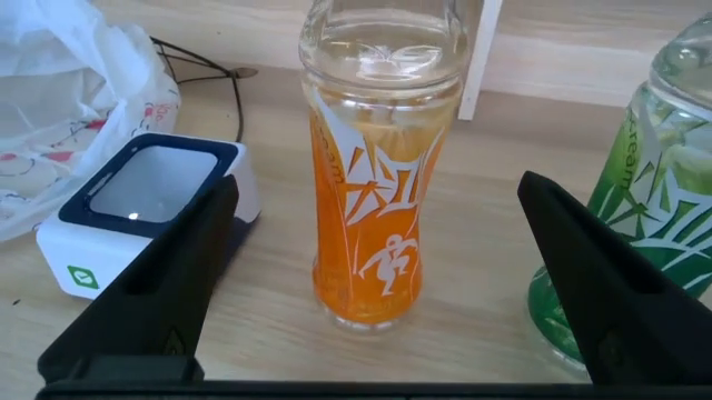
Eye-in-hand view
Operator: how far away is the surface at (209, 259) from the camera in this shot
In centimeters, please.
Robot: 9.8
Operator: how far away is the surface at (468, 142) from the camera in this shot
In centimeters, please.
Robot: 40.3
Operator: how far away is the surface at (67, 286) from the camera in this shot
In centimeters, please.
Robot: 23.7
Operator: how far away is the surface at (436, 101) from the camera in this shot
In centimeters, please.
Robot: 13.0
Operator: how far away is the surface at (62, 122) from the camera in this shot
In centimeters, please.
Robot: 43.0
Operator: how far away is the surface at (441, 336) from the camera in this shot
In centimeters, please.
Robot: 23.1
